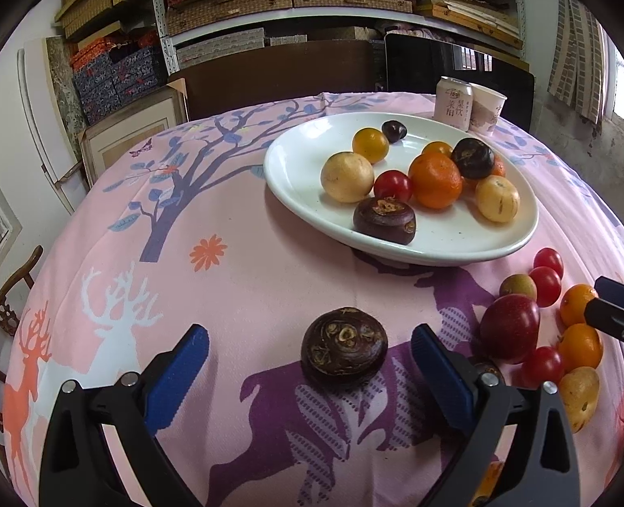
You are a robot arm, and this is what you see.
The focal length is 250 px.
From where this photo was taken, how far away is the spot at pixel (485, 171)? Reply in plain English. The spot at pixel (485, 171) lies at roughly 15.9 centimeters from the camera.
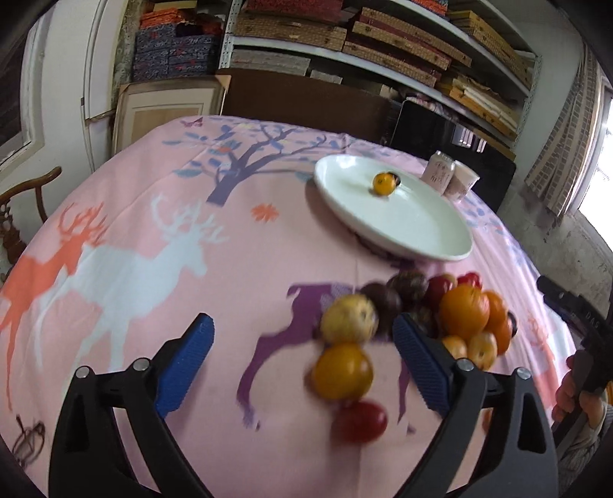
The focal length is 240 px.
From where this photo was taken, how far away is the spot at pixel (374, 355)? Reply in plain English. The spot at pixel (374, 355) lies at roughly 16.6 centimeters from the camera.
